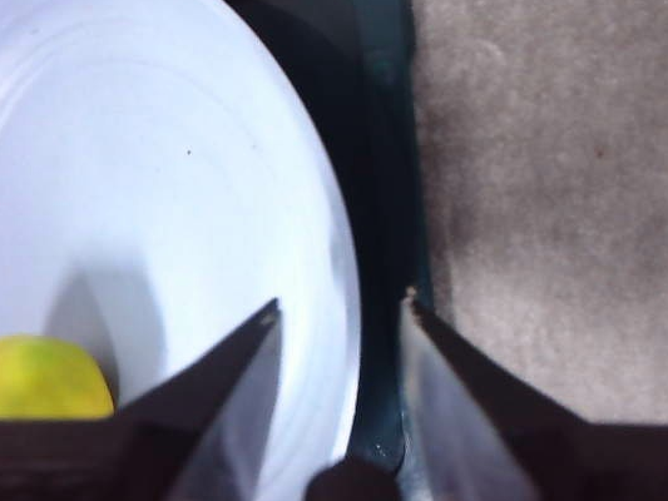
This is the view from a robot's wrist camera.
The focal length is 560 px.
| the plate at column 137, row 189 side relative to gripper (left/right) | left |
| fingertip plane to the plate at column 137, row 189 (cm) | 6.6 |
| forward reach from fingertips to the lemon at column 16, row 375 (cm) | 2.2 |
| the lemon at column 16, row 375 horizontal side vs hand | left |
